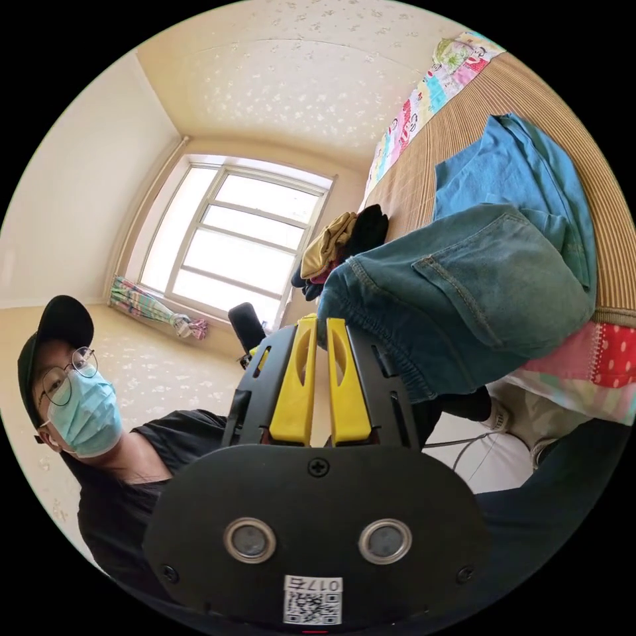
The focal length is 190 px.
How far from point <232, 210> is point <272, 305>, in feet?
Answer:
~4.3 feet
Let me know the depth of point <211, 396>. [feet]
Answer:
~3.5 feet
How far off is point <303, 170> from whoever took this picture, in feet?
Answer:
~5.5 feet
